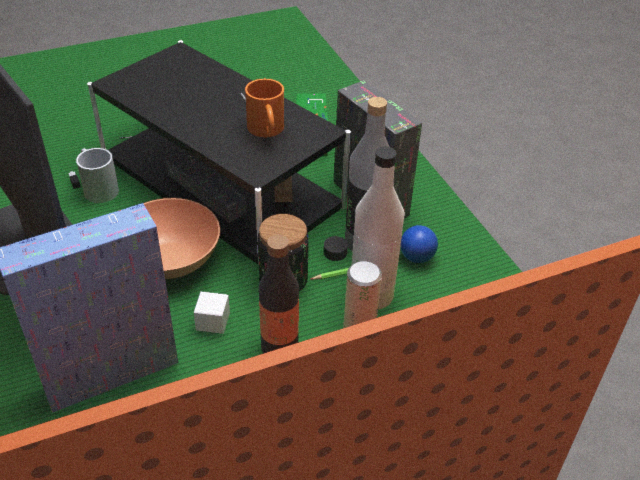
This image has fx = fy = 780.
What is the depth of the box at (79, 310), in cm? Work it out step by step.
True span: about 19.5 cm
Opposite edges: (23, 331), (164, 279)
Span in pixels = sqrt((164 - 23)^2 + (331 - 279)^2) = 150 px
Depth = focal length * true span / span in pixels = 780 * 19.5 / 150 = 101.4 cm
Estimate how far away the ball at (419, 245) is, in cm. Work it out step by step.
True span: about 6.5 cm
Opposite edges: (419, 225), (419, 262)
Span in pixels = 262 - 225 = 37 px
Depth = focal length * true span / span in pixels = 780 * 6.5 / 37 = 137.0 cm
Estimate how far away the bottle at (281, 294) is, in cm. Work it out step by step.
True span: about 5.7 cm
Opposite edges: (259, 294), (298, 294)
Span in pixels = 298 - 259 = 39 px
Depth = focal length * true span / span in pixels = 780 * 5.7 / 39 = 114.0 cm
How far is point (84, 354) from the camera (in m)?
1.108
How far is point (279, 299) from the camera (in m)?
1.136
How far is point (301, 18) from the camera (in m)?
2.056
